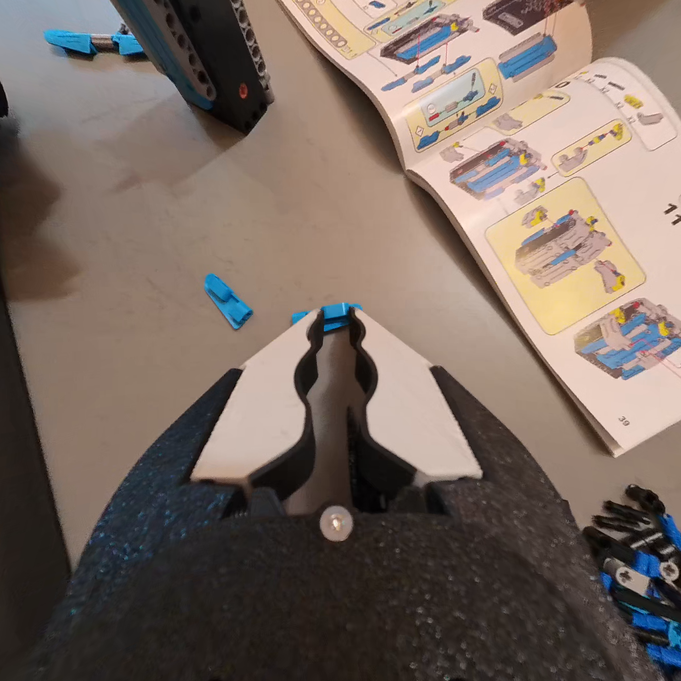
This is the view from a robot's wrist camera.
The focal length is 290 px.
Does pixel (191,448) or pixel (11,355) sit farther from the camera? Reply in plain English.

Pixel (11,355) is farther.

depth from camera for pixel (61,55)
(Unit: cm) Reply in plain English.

I'd say 21.4 centimeters.

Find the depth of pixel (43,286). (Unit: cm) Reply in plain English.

Maybe 18.4 centimeters.

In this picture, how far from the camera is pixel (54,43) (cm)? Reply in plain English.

About 20.8 centimeters from the camera.

